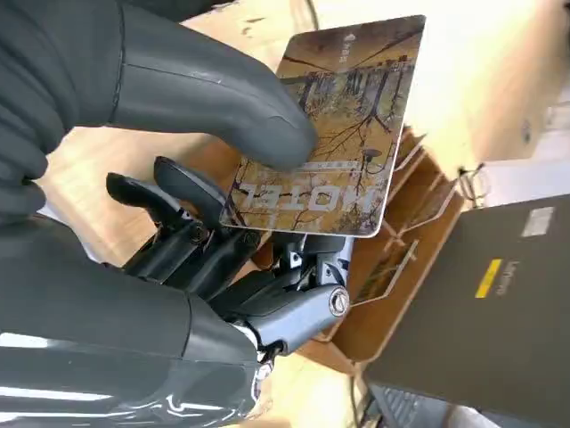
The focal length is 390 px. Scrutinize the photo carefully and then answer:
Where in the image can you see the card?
[334, 126]

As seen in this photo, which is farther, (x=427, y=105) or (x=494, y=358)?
(x=427, y=105)

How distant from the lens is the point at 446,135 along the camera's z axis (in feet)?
2.007

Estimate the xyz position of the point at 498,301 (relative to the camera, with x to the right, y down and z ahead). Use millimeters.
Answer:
(254, 105, 439)

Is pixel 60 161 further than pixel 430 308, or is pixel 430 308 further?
pixel 430 308

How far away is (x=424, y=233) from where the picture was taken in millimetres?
326

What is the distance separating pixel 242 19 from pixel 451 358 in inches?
16.04

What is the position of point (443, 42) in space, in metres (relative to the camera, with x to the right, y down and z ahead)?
(0.250, -0.270, 0.588)

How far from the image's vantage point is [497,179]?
692 millimetres

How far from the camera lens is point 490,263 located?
50.0 cm

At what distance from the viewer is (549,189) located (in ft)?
2.108

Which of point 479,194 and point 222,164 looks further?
point 479,194

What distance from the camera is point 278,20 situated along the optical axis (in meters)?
0.379

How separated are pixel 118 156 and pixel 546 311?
0.433 m

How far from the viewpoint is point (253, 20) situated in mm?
360

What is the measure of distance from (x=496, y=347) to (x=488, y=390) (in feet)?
0.171

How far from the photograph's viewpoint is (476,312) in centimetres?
44.6

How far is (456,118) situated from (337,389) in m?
0.472
